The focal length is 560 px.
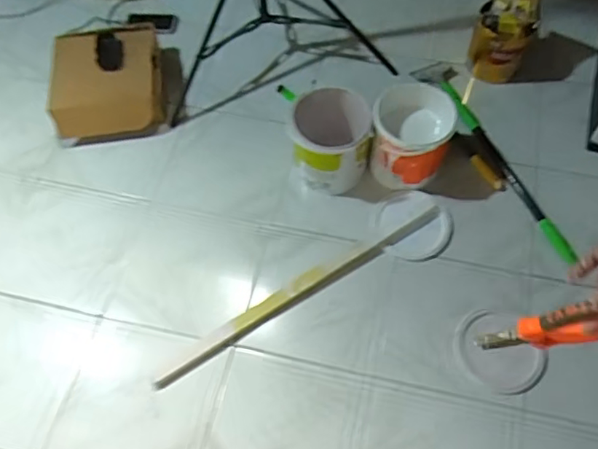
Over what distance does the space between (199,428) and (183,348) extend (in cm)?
18.0

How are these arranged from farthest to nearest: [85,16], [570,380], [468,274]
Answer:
[85,16]
[468,274]
[570,380]

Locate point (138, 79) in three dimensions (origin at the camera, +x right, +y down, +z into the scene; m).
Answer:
(-0.439, -0.398, 1.556)

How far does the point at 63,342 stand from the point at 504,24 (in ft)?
4.567

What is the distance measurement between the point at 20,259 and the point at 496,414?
3.797 ft

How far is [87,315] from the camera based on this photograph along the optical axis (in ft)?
4.292

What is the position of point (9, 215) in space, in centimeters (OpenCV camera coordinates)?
(-72.9, -2.2, 143.2)

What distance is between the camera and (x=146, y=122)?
154.3cm

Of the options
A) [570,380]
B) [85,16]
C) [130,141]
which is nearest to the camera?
[570,380]

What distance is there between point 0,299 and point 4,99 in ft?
2.179

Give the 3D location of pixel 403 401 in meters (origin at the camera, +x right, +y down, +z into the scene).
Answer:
(0.217, 0.366, 1.145)

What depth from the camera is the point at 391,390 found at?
3.800 feet

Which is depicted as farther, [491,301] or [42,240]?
[42,240]

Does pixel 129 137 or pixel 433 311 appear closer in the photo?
pixel 433 311

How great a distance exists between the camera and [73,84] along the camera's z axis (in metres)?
1.507

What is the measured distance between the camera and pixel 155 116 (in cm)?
154.3

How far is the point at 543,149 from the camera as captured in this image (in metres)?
1.506

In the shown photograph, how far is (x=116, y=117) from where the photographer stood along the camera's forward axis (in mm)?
1531

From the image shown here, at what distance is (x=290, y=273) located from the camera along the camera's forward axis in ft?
4.339

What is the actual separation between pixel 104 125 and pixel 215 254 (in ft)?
1.706

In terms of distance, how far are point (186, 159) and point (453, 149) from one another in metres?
0.702

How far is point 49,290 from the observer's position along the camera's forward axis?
1.337m

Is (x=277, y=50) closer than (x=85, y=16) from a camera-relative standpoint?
Yes
